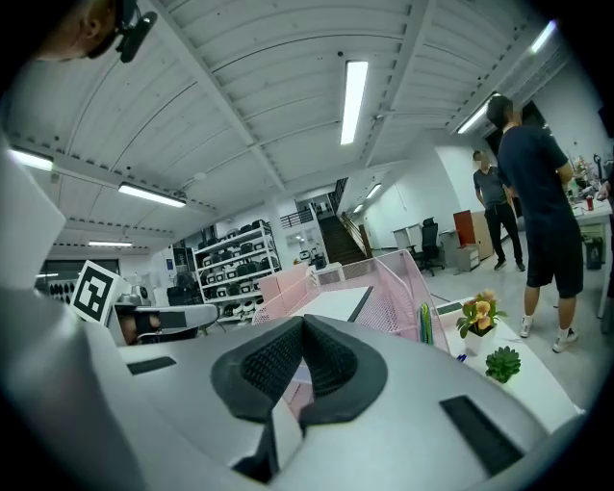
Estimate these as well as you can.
| sensor-to-spot at <379, 148> distance | 2.70 m. |
| depth of the spot at <383, 227> | 5.15 m. |
| further back: the spot at <337, 130> or the spot at <269, 121> | The spot at <337, 130>. |
| more distant: the spot at <276, 148> or the spot at <243, 279> | The spot at <243, 279>. |
| the spot at <242, 179> range from camera | 2.62 m. |
